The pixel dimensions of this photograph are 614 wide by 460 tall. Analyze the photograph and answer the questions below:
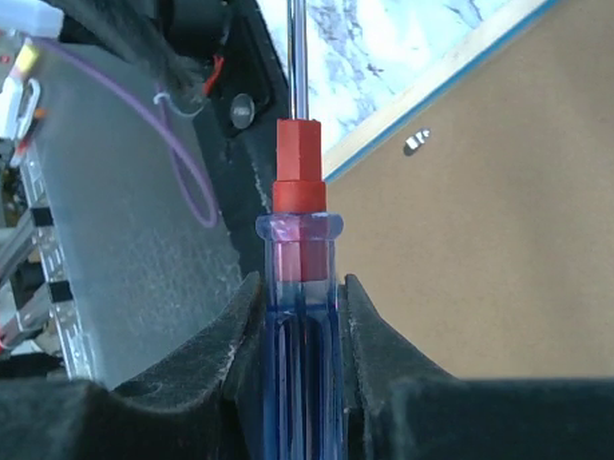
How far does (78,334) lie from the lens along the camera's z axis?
76.1 cm

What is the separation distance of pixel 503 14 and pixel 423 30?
0.06m

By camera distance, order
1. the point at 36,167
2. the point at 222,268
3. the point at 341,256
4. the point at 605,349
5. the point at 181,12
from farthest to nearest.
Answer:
1. the point at 36,167
2. the point at 222,268
3. the point at 181,12
4. the point at 341,256
5. the point at 605,349

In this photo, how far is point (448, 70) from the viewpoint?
305mm

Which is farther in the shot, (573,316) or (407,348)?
(573,316)

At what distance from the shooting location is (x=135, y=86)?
1.909ft

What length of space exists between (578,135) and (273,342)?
0.23 metres

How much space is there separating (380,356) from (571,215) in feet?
0.73

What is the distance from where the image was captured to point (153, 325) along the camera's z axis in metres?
0.60

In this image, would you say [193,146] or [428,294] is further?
[193,146]

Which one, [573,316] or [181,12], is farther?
[181,12]

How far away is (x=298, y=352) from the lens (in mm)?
113

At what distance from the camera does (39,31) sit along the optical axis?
363 mm

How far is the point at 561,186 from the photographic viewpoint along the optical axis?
26.8 cm

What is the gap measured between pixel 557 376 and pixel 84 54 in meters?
0.65

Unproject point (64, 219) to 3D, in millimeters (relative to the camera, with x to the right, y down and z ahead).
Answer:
(-342, -14, 757)

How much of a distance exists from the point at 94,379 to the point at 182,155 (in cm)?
38.7

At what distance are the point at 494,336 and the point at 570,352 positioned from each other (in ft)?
0.14

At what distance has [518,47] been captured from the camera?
0.28 m

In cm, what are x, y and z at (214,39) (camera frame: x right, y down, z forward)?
(-7.9, -16.4, 44.9)

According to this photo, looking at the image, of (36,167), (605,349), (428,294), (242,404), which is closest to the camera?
(242,404)

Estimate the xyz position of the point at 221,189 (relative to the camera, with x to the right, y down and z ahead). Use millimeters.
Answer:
(-78, -38, 487)

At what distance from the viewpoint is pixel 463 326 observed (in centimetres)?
31.6
